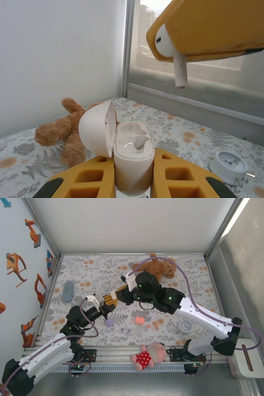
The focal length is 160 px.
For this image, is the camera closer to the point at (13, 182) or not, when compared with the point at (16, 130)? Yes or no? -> Yes
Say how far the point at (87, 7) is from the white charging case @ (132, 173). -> My estimate is 777mm.
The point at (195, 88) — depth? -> Roughly 804mm from the viewpoint.
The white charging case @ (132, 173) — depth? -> Close to 72mm.
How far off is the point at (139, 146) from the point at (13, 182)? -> Looks like 440mm.
